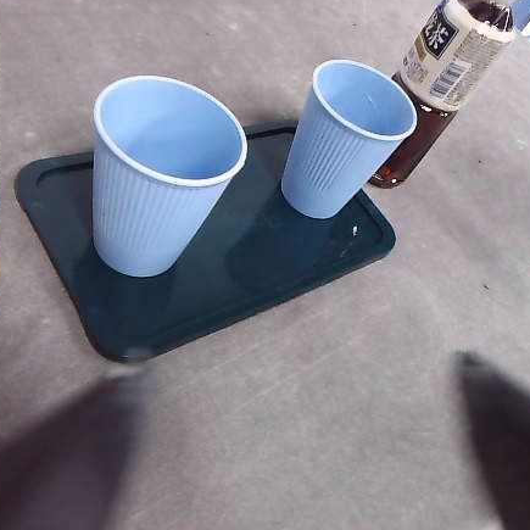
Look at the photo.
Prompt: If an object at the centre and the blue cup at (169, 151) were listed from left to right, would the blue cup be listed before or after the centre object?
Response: Before.

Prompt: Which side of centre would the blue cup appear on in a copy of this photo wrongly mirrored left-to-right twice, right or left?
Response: Left.

